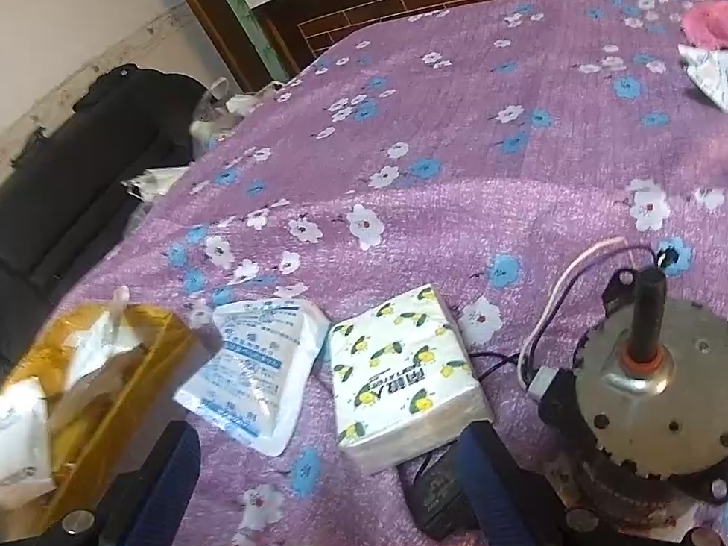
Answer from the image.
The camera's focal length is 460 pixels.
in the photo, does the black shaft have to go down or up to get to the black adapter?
down
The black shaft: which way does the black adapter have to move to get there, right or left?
right
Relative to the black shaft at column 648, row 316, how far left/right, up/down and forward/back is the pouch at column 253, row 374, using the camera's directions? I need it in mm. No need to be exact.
left: 110 millimeters; down: 30 millimeters; forward: 126 millimeters
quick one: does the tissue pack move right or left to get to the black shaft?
right
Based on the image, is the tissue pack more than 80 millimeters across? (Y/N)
N
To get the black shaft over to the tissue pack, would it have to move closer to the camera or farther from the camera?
farther
